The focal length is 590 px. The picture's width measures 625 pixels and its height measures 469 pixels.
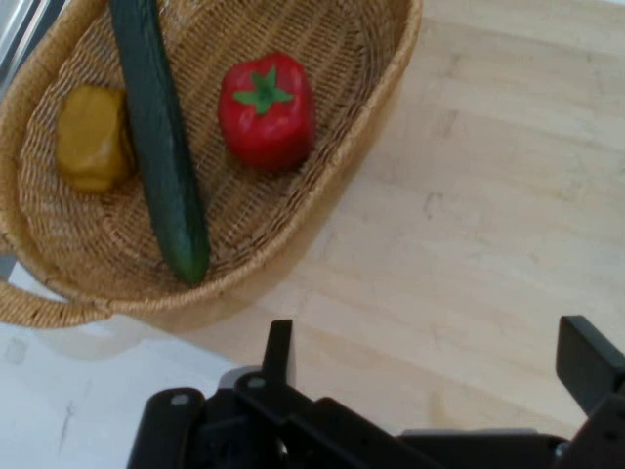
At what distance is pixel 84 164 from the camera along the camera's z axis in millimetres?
442

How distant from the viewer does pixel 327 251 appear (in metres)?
0.451

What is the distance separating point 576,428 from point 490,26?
30.6cm

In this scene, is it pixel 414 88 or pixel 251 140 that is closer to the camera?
pixel 251 140

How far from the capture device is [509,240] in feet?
1.384

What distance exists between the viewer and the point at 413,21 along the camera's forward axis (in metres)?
0.400

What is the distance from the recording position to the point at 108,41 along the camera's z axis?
497mm

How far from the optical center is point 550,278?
16.06 inches

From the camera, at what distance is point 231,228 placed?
46.0cm

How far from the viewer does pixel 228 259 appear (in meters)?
0.452

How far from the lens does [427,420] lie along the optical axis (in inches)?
15.82

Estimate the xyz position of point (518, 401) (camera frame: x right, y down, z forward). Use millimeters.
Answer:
(135, 110, 392)

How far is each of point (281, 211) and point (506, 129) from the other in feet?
0.591

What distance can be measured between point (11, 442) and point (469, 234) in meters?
0.386

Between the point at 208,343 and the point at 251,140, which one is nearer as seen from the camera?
the point at 251,140

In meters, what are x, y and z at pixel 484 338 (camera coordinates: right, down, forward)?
(0.118, 0.072, 0.408)

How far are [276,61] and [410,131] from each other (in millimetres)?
119

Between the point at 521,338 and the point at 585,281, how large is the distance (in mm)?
57

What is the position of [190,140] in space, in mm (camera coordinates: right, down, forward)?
(-101, -78, 490)

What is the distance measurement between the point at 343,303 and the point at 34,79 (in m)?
0.294
